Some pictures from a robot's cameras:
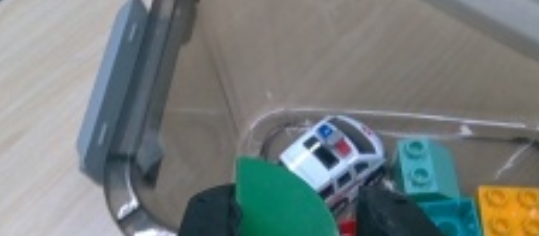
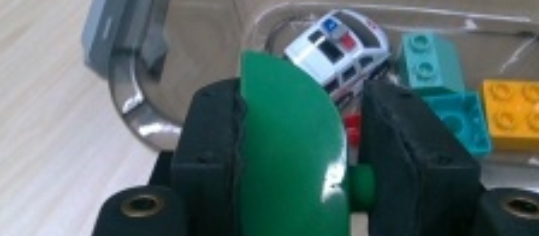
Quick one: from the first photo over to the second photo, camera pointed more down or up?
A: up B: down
B
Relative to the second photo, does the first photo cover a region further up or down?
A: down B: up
B
